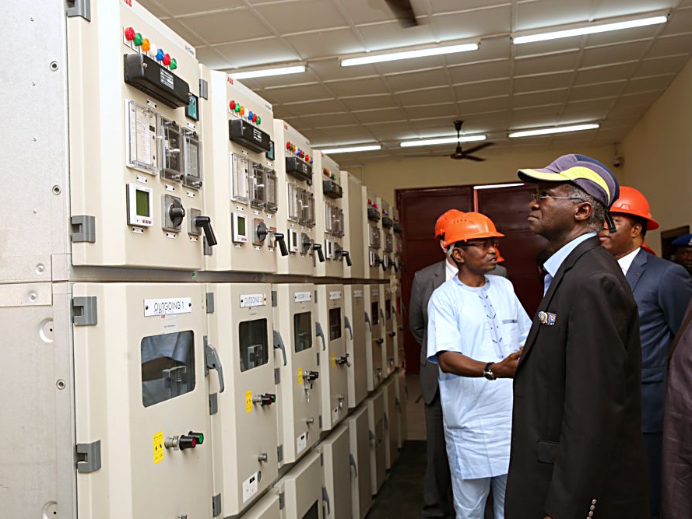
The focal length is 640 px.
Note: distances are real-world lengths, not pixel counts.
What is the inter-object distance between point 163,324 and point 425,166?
9.28m

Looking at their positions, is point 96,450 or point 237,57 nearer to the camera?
point 96,450

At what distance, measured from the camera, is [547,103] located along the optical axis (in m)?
7.80

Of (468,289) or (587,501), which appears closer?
(587,501)

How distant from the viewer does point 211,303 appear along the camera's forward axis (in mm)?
2056

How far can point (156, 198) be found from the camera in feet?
5.73

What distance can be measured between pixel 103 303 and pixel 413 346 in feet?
29.9

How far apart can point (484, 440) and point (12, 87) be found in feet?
7.09

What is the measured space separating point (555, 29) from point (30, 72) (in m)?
4.98

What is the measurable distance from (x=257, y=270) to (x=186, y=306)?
565mm

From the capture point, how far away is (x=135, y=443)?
1599mm

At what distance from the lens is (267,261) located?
99.5 inches

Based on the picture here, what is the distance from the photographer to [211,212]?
2.12 metres

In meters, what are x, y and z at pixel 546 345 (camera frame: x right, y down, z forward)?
(0.53, 0.23, 1.69)

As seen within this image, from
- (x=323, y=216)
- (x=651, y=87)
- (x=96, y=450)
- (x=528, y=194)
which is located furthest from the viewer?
(x=528, y=194)

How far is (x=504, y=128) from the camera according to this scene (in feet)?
29.2

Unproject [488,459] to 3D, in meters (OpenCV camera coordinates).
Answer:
(0.60, 0.84, 2.69)

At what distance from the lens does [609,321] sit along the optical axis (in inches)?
61.2

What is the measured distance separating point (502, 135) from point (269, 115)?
7.23m

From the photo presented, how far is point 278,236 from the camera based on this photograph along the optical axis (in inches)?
101

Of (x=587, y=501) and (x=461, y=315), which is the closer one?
(x=587, y=501)

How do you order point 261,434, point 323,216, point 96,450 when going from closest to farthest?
point 96,450, point 261,434, point 323,216

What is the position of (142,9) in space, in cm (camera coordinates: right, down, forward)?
(-56, -68, 175)
